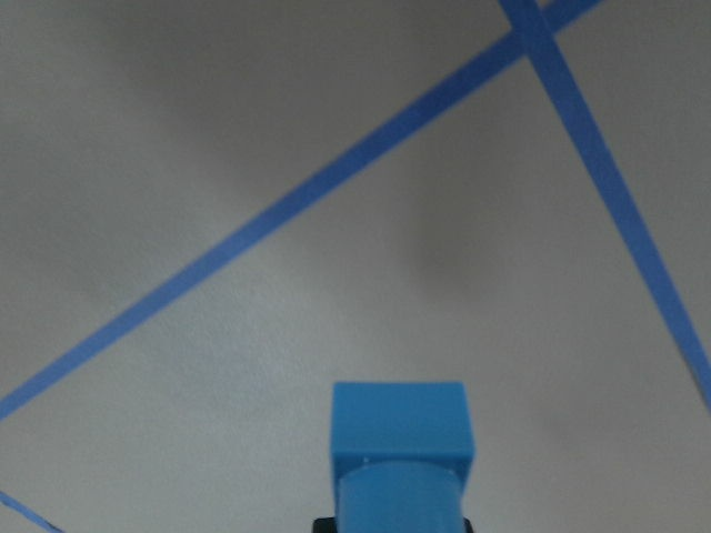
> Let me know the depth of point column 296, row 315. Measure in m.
0.242 m.
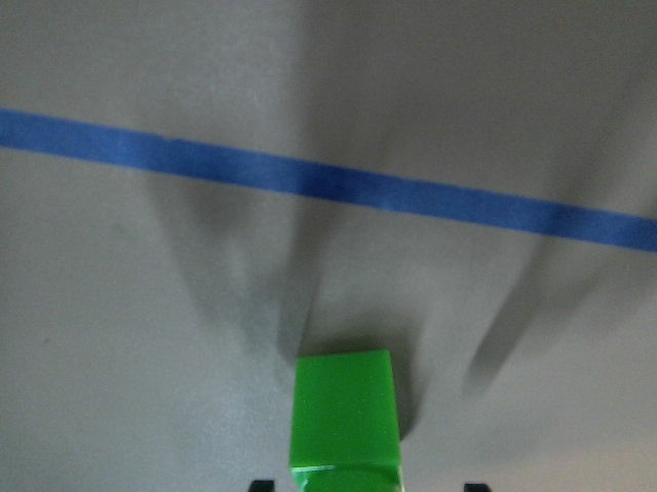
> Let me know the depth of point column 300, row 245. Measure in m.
0.127 m.
